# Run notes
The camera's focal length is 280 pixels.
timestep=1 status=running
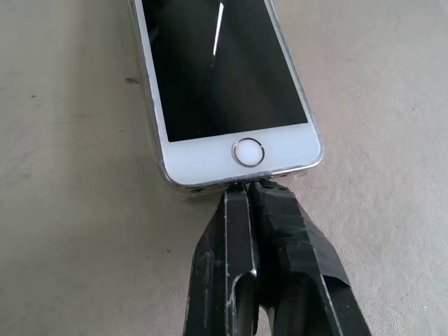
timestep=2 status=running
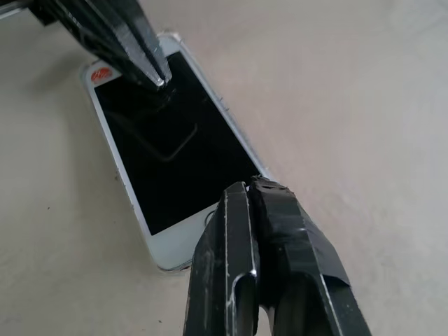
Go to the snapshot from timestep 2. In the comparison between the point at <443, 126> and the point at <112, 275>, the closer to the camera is the point at <112, 275>.
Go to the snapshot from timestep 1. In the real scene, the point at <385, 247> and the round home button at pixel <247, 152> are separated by 7 cm, point to point.
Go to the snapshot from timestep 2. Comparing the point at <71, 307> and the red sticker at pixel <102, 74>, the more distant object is the red sticker at pixel <102, 74>.
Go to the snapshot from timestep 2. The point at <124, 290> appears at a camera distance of 12 cm.
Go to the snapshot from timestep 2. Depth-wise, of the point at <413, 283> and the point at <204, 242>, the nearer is the point at <204, 242>.
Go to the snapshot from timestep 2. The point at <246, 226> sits 7 cm from the camera.
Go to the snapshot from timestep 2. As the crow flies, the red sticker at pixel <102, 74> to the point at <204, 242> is 13 cm.
